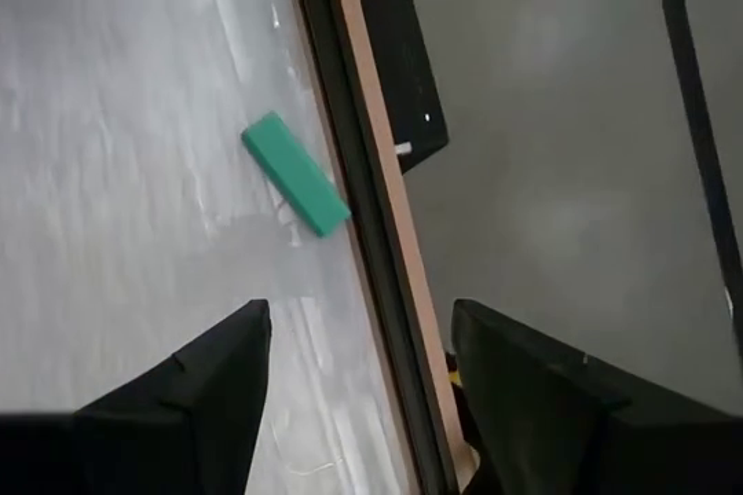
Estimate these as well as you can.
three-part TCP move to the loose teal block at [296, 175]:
Left by 21 mm; up by 3 mm; forward by 167 mm
